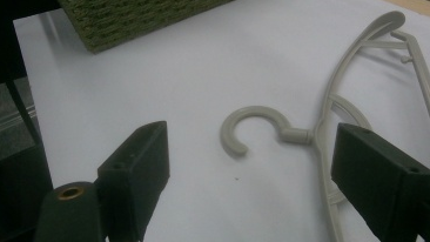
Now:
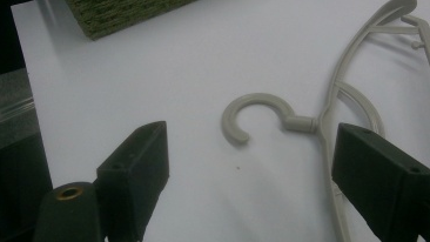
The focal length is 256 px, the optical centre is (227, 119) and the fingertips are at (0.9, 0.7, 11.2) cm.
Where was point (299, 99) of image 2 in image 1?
[294, 112]
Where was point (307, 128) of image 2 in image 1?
[302, 140]
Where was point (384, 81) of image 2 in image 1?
[376, 94]
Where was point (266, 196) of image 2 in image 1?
[264, 206]
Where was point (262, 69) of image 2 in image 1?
[259, 83]
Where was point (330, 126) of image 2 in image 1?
[325, 138]
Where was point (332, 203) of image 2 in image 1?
[328, 212]
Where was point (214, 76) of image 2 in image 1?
[212, 90]
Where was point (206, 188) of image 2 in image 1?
[205, 198]
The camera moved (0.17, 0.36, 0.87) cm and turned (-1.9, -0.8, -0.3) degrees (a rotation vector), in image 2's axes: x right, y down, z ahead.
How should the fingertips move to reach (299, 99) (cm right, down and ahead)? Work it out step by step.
In image 1: (294, 112)
Lens distortion: small
Without the rotation = (294, 112) rotated by (1.9, 0.8, 0.3) degrees = (298, 104)
Shift in y = 104 - 99 = 5 px, too small to triangulate
Depth by eye ≈ 25.0 cm
Right of the camera = (x - centre x) · depth / focal length = (299 - 227) · 25.0 / 256 = 7.0 cm
Down from the camera = (y - centre y) · depth / focal length = (99 - 119) · 25.0 / 256 = -2.0 cm
Offset = (right, down, depth) - fingertips = (7.0, -2.0, 25.0) - (0.9, 0.7, 11.2) = (6.1, -2.7, 13.8) cm
Between the fingers? no
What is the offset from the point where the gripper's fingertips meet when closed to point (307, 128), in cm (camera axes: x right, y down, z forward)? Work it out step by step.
In image 1: (302, 140)
Lens distortion: small
Without the rotation = (302, 140) rotated by (1.9, 0.8, 0.3) degrees = (306, 132)
Shift in y = 132 - 128 = 4 px, too small to triangulate
Depth by eye ≈ 22.0 cm
Right of the camera = (x - centre x) · depth / focal length = (307 - 227) · 22.0 / 256 = 6.9 cm
Down from the camera = (y - centre y) · depth / focal length = (128 - 119) · 22.0 / 256 = 0.8 cm
Offset = (right, down, depth) - fingertips = (6.9, 0.8, 22.0) - (0.9, 0.7, 11.2) = (6.0, 0.1, 10.8) cm
Between the fingers? no
